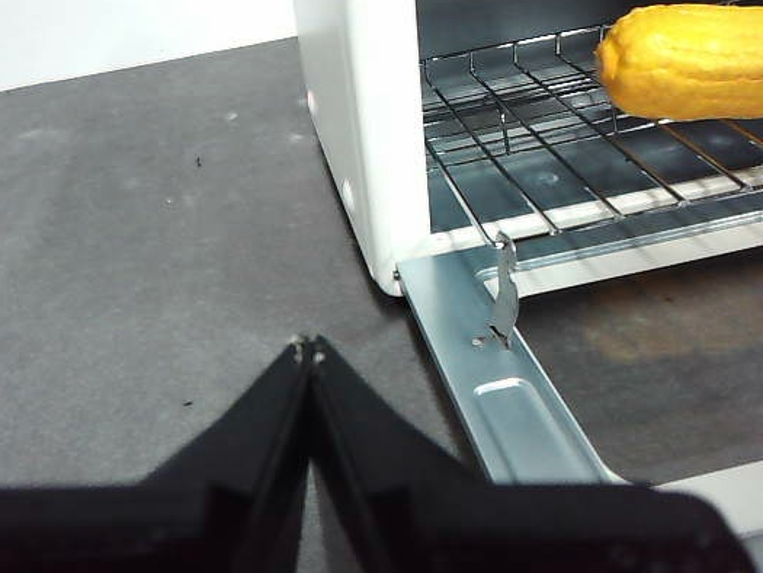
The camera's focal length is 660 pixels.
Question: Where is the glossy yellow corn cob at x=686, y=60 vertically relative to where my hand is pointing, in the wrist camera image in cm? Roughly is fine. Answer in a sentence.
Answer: Jog 4 cm up.

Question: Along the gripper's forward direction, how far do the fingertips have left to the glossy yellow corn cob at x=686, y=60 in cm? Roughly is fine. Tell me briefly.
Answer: Still 15 cm.

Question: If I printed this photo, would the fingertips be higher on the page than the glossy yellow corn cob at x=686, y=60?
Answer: No.

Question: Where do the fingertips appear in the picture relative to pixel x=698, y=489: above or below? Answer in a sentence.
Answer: The fingertips appear above pixel x=698, y=489 in the picture.

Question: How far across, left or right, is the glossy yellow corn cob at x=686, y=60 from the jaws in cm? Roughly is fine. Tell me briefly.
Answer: Looks like 14 cm right.

